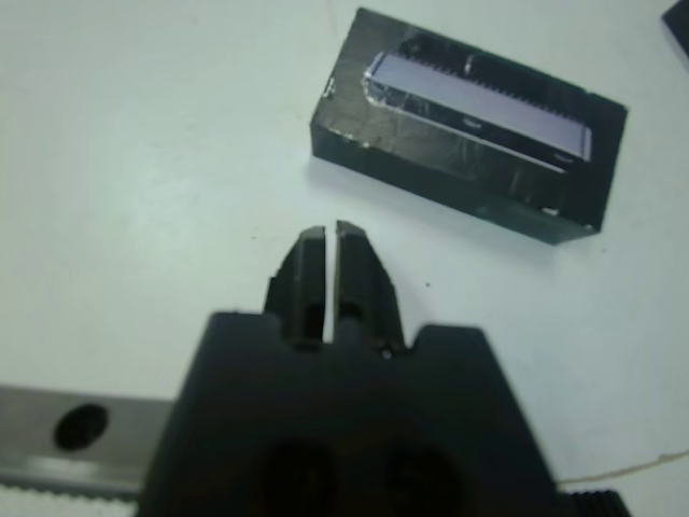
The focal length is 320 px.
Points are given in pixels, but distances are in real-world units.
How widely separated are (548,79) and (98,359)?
22.4 cm

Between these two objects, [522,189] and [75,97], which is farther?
[75,97]

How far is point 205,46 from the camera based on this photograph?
0.516 ft

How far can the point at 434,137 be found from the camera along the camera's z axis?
0.12 m

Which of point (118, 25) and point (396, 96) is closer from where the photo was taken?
point (396, 96)

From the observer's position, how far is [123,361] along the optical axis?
0.453ft

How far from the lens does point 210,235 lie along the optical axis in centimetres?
14.5

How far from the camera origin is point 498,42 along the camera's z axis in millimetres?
155

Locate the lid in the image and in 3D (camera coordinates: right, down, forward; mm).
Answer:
[474, 125], at (57, -53, 124)

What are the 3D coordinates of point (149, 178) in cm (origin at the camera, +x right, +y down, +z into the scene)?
(-8.4, -3.9, 14.8)

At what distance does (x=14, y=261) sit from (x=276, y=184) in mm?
127

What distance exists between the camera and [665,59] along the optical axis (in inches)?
6.07

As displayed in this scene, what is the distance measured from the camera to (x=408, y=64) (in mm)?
128

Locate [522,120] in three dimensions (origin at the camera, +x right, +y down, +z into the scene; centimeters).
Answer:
(7.7, -5.6, 12.5)

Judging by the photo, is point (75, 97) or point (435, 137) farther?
point (75, 97)

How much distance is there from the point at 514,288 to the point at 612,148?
6.6 cm

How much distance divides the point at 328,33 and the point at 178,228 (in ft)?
0.40

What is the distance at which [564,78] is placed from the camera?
0.15m
